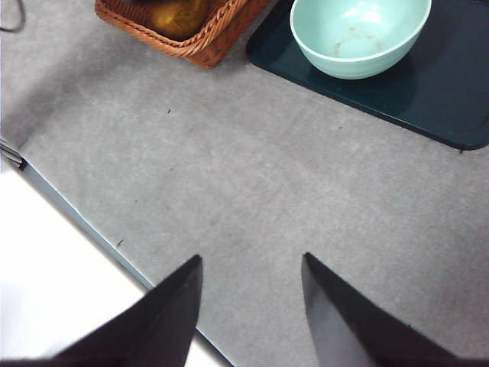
Should the camera pan right to bring the dark tray at pixel x=433, y=95 to the centre of the shot?
A. no B. yes
B. yes

To get the dark tray at pixel x=433, y=95 out of the picture by the longest sideways route, do I slide it left or right?
A. right B. left
B. left

